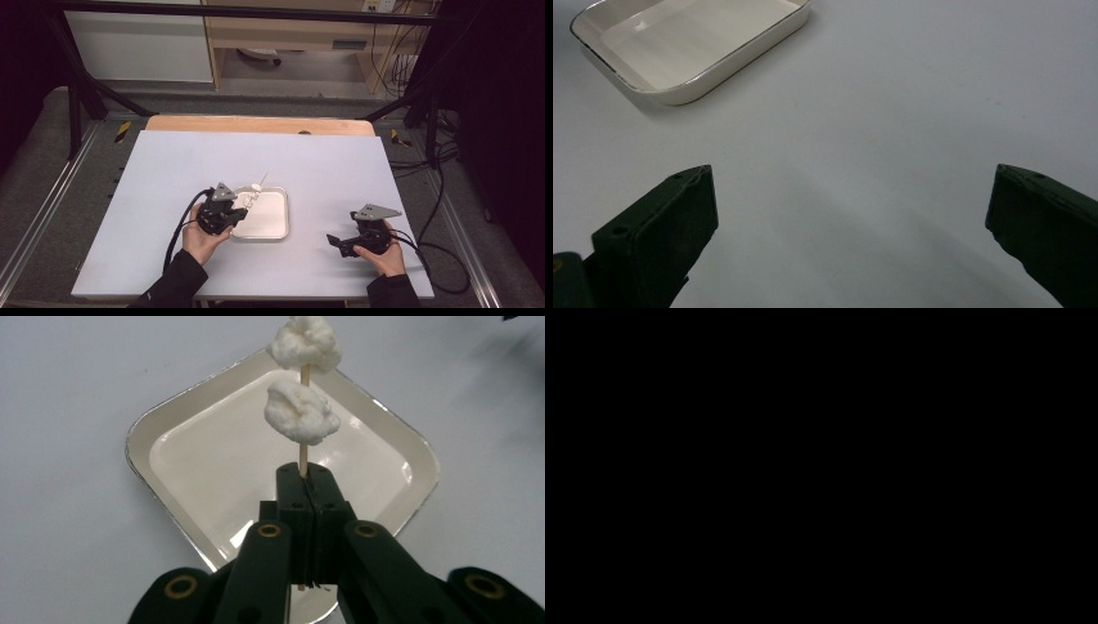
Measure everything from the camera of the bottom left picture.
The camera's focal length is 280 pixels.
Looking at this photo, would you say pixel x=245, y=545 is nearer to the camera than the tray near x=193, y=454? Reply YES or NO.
YES

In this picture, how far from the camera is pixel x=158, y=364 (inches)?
8.3

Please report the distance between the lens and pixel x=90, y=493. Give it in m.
0.157

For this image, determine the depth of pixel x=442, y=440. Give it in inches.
8.1

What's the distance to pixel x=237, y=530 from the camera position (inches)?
6.1

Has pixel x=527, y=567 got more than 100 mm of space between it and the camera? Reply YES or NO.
YES

